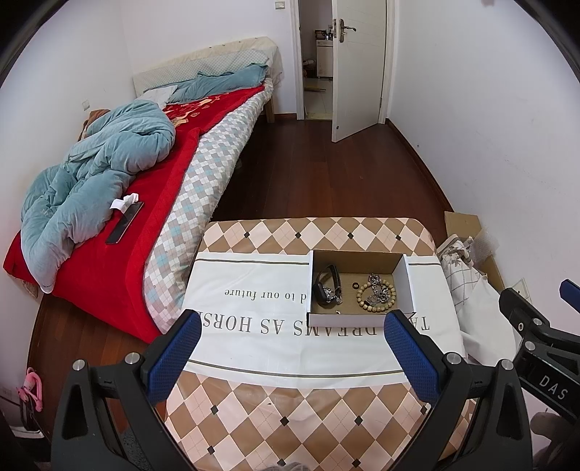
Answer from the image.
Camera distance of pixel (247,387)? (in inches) Roughly 12.5 in from the viewpoint.
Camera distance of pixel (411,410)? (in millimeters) It's about 263 mm away.
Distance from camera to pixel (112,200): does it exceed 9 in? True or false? true
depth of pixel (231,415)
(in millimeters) 283 mm, roughly.
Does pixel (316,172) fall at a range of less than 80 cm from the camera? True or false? false
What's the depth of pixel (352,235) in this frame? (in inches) I'd say 19.9 in.
